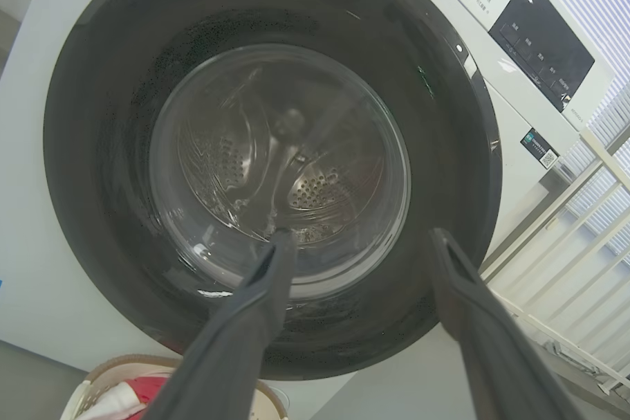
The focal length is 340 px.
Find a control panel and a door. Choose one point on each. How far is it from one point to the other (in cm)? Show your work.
Control panel: pixel (543, 46), depth ≈ 42.4 cm
Door: pixel (98, 151), depth ≈ 36.3 cm
Difference in the image plane ≈ 54.4 cm
Depth difference = 42.4 - 36.3 = 6.1 cm
Total distance = sqrt(difference in the image plane^2 + depth difference^2) = sqrt(54.4^2 + 6.1^2) = 54.7 cm
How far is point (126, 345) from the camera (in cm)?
51.2
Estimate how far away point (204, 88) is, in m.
0.39
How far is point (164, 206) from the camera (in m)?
0.44
